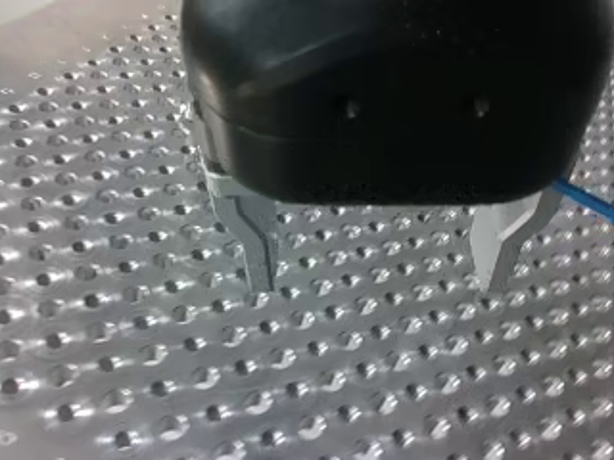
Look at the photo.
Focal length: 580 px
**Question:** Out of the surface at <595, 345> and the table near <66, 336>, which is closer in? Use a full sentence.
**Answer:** In the depth comparison of the surface at <595, 345> and the table near <66, 336>, the closer one is the table near <66, 336>.

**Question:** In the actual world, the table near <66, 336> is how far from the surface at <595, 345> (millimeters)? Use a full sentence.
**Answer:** A string stretched from the table near <66, 336> to the surface at <595, 345> would measure 211 millimeters.

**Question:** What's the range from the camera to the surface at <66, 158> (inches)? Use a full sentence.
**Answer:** In this image, the depth of the surface at <66, 158> is roughly 10.6 inches.

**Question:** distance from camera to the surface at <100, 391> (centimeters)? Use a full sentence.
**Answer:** The surface at <100, 391> sits 18.9 centimeters from the camera.

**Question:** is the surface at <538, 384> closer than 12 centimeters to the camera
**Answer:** No

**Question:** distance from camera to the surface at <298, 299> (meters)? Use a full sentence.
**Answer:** From the viewpoint of this photo, the surface at <298, 299> is 0.233 meters away.

